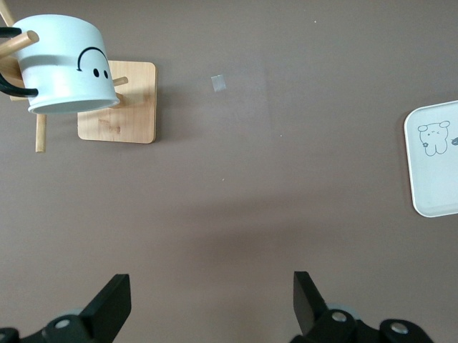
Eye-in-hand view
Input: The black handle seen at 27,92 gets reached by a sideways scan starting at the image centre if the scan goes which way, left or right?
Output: left
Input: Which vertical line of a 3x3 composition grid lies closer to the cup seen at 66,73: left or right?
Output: left
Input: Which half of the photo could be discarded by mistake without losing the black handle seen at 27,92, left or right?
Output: right
